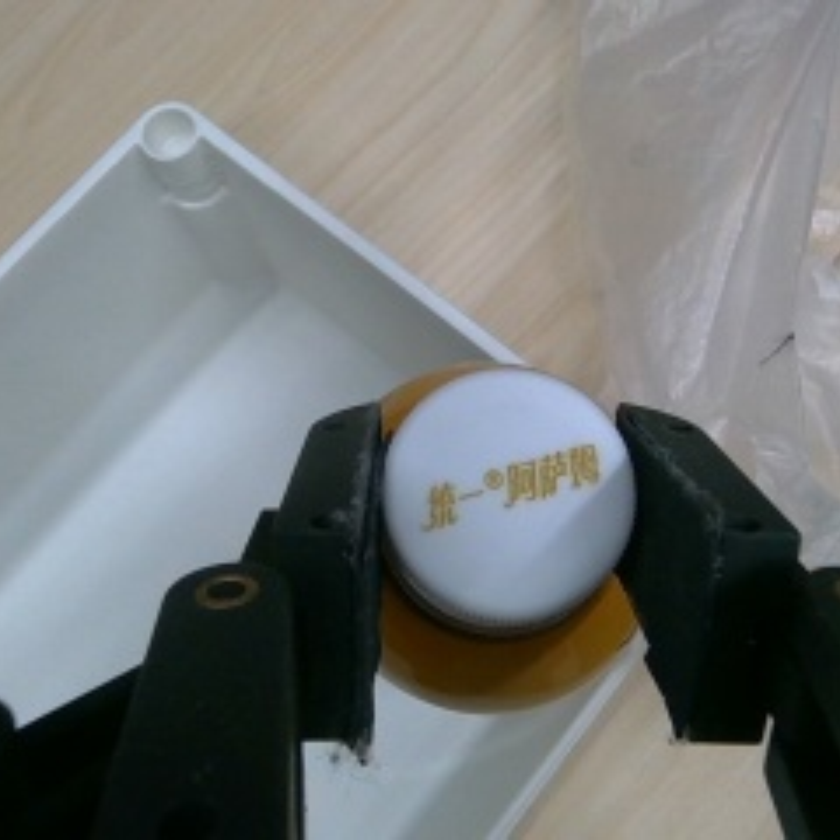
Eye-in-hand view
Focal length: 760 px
Input: To get to the white cap at x=509, y=481, must the white tray at x=50, y=467 move right or left in the picture?
Output: Right
Input: if the fingers only open to 1.3 cm, is the white cap at x=509, y=481 narrow enough for them? Return a boolean.
Output: False
Input: does moving the white tray at x=50, y=467 to the white cap at x=509, y=481 mean bringing it closer to the camera or farther from the camera?
Output: Closer
